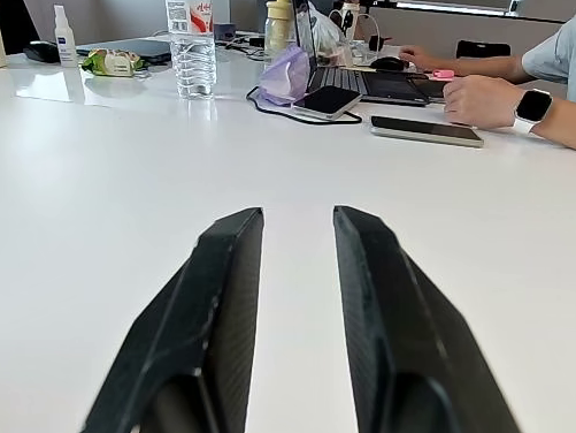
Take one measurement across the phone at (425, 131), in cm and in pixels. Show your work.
Physical span ≈ 16.5 cm
Edges: (372, 125), (480, 138)
Span in pixels = √((480 - 372)² + (138 - 125)²) = 109 px
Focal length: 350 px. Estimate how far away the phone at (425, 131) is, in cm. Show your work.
Distance = focal length · physical span / span in pixels = 350 · 16.5 / 109 = 53.0 cm
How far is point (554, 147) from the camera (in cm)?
55.8
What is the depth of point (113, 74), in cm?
70.2
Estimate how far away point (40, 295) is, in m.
0.204
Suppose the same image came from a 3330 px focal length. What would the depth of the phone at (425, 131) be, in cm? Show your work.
Distance = focal length · physical span / span in pixels = 3330 · 16.5 / 109 = 504.1 cm
